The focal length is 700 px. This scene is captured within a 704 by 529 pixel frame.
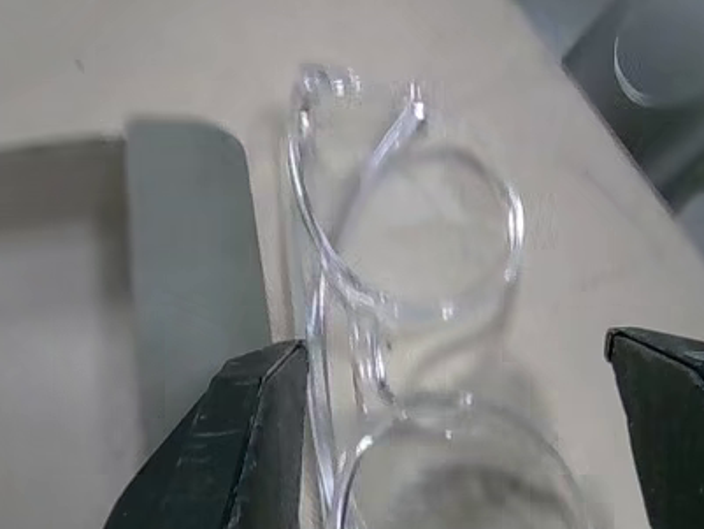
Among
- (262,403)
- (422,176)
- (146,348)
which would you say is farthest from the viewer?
(422,176)

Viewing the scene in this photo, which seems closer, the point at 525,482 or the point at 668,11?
the point at 525,482

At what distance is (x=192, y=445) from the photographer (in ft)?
0.241

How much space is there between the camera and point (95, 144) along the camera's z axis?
161mm

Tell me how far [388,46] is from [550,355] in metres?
0.091

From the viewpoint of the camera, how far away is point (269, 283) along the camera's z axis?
0.156 m

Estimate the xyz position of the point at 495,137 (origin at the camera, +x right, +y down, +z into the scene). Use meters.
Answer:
(0.035, -0.031, 0.169)

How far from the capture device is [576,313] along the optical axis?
148 mm

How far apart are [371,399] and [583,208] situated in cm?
6.6

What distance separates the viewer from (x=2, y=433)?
139 mm

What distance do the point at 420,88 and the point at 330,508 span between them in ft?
0.339

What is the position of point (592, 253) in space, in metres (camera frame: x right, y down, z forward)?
(0.054, -0.002, 0.154)

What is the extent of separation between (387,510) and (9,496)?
0.072m

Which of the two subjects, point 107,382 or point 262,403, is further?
point 107,382

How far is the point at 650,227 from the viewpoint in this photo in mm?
155

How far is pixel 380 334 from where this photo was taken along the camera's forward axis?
150mm

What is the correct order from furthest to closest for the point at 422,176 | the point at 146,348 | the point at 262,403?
the point at 422,176, the point at 146,348, the point at 262,403

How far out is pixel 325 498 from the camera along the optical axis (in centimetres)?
13.5

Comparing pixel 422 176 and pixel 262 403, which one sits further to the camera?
pixel 422 176

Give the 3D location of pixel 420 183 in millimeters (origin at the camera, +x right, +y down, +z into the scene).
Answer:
(16, -19, 165)

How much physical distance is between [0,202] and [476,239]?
106 millimetres

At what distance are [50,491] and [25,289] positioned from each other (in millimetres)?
43

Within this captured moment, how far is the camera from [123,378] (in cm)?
14.1
